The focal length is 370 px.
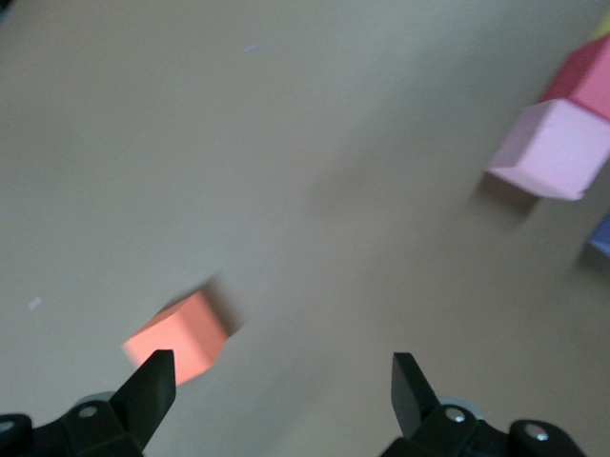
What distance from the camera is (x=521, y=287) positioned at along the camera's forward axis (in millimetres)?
377

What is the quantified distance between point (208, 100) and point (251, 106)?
4.3 centimetres

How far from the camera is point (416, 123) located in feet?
1.168

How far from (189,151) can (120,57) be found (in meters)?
0.112

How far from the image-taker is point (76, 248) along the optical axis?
1.296 feet

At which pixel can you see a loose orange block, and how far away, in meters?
(176,335), 0.341 meters

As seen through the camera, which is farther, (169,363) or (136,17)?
(136,17)

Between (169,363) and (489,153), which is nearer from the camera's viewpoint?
(169,363)

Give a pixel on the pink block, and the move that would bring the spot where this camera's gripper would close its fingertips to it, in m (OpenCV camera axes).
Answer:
[555,149], offset (0.212, -0.131, 0.135)

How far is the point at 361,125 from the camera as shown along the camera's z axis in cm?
35.9

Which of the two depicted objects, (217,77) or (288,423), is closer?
(217,77)

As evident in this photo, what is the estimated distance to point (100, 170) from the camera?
379 millimetres

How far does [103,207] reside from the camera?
38.6 centimetres

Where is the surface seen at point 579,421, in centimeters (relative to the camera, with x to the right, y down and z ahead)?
(29.4, 20.5, 39.7)

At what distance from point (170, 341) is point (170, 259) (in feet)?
0.294

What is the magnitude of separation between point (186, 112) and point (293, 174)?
12.3 cm

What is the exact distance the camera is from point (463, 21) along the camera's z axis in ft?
1.112

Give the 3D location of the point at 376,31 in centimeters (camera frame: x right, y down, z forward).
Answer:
(6.5, -18.8, 34.4)

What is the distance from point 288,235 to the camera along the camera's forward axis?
380mm
